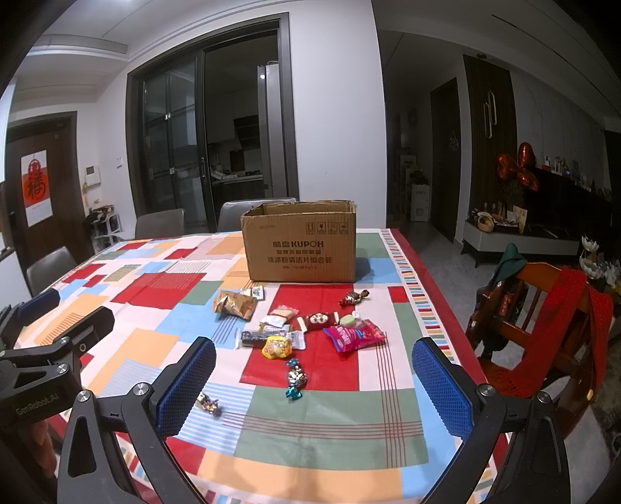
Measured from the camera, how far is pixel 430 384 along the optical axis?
85mm

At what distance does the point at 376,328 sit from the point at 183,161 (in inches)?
79.11

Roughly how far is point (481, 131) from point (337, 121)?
5.624 feet

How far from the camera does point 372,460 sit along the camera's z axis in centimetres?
18.0

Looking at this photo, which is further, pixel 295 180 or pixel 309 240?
pixel 295 180

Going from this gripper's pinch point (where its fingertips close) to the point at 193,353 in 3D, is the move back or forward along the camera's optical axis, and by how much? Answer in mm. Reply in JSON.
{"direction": "back", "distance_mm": 42}

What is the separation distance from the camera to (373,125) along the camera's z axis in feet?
4.36

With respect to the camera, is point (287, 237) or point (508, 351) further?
point (508, 351)

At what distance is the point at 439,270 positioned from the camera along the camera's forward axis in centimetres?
205.3

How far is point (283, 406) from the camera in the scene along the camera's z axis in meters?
0.25

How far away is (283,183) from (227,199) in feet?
7.76

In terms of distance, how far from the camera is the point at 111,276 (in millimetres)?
613

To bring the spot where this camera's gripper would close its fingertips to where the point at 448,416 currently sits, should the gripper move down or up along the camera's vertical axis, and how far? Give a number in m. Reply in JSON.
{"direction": "down", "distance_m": 0.019}

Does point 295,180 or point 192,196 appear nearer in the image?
point 295,180

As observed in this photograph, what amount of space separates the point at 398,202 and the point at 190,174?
3.07m

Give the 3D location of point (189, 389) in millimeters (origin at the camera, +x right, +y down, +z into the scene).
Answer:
(-49, 48, 76)

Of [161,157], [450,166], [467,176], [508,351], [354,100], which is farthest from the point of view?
[450,166]

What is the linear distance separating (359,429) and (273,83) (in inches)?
78.04

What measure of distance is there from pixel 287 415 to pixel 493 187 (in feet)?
9.30

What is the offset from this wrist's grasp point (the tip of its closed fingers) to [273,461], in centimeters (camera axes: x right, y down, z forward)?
(-4.3, 16.6, 5.6)

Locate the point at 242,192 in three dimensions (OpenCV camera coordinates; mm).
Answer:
(-1149, -1195, 3600)

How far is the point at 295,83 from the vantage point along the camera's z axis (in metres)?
1.24

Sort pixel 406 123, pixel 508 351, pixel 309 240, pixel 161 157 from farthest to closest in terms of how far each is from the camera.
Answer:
pixel 406 123 > pixel 161 157 > pixel 508 351 > pixel 309 240

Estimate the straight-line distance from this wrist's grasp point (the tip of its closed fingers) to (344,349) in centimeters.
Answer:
20.8

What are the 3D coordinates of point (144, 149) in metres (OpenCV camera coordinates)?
(-1.564, -1.087, 1.595)

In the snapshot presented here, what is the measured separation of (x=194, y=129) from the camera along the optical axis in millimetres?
1515

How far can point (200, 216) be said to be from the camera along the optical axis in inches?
73.10
